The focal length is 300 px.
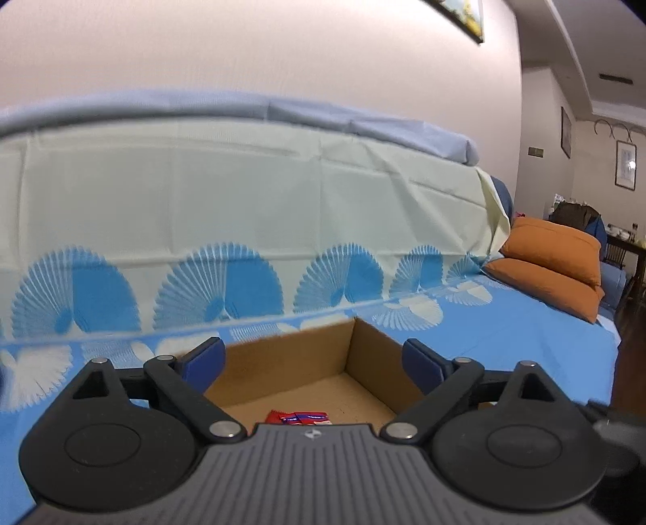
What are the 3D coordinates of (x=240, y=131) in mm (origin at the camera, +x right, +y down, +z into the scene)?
(-150, -278, 541)

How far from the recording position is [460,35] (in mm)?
993

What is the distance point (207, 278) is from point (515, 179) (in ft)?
6.314

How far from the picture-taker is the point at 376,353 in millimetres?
405

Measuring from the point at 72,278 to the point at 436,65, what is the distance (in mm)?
1376

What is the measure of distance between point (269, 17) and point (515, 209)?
8.961 ft

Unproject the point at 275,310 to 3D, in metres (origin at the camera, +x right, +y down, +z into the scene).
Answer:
(-0.084, 0.085, 0.628)

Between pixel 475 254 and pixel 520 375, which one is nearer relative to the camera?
pixel 520 375

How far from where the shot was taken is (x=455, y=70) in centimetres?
101.9

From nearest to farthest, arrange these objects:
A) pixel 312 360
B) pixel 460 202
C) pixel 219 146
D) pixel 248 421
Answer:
1. pixel 248 421
2. pixel 312 360
3. pixel 219 146
4. pixel 460 202

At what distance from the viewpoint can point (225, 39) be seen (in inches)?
21.89

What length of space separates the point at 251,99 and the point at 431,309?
2.235 ft

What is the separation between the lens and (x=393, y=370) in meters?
0.380

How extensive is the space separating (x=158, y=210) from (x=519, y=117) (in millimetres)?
2107

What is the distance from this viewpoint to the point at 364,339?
0.422 m

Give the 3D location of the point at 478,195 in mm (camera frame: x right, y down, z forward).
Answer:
(655, -301, 1052)

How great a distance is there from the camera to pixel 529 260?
985mm

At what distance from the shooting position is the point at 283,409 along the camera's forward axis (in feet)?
1.215

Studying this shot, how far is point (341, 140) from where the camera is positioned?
2.210 feet

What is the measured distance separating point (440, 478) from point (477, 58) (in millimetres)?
1748

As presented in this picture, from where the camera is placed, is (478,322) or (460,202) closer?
(478,322)

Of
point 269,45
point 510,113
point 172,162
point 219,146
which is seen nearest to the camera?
point 172,162
